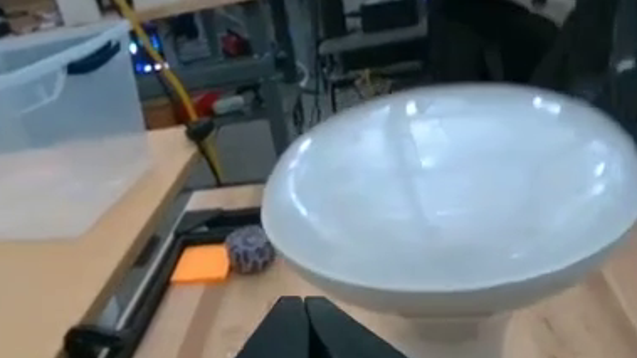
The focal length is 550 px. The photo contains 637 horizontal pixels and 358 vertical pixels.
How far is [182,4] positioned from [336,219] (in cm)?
223.1

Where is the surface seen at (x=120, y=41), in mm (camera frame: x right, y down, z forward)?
(-315, -218, 853)

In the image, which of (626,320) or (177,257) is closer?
(626,320)

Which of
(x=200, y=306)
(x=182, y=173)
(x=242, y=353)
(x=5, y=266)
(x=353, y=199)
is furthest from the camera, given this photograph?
(x=182, y=173)

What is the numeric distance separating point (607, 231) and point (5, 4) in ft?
9.109

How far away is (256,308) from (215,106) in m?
2.139

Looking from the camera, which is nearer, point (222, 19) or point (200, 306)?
point (200, 306)

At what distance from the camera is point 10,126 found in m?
0.711

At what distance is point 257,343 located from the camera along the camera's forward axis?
0.261 ft

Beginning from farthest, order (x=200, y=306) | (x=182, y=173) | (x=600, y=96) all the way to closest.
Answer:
(x=182, y=173)
(x=200, y=306)
(x=600, y=96)

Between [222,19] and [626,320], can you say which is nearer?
[626,320]

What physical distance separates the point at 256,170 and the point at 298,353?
2.739 metres

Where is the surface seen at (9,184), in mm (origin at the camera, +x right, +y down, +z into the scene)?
(-464, 6, 773)

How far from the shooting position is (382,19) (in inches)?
42.71

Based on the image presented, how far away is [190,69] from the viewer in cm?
244.7

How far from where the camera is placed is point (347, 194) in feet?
0.476

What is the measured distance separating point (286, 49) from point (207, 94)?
43.6 centimetres

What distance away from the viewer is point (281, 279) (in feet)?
2.136

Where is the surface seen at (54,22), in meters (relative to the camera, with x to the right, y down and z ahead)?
(-1.118, -0.662, 2.253)

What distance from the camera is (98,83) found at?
0.814 meters

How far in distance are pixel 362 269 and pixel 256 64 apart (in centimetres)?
232.7

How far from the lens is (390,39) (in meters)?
1.065

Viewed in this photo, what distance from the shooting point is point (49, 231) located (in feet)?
2.664
